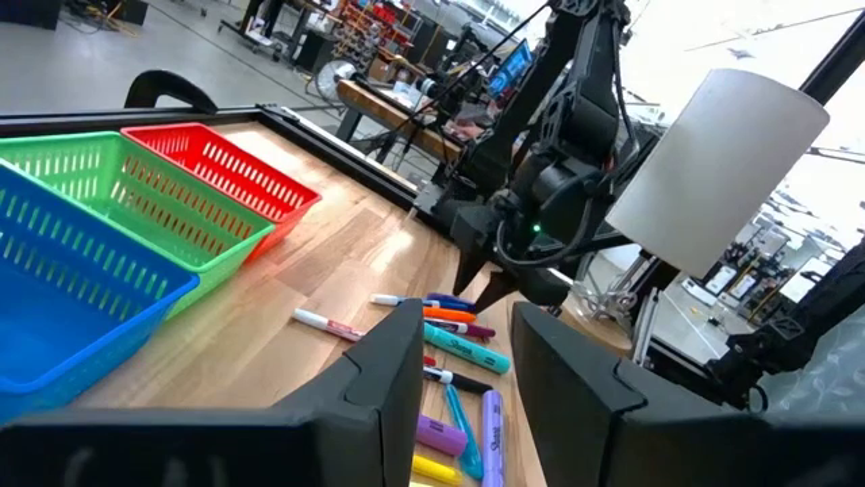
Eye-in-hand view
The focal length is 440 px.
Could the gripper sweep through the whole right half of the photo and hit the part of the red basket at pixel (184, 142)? no
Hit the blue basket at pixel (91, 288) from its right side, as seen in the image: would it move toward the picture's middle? no
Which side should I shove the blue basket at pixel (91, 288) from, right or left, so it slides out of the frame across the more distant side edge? left
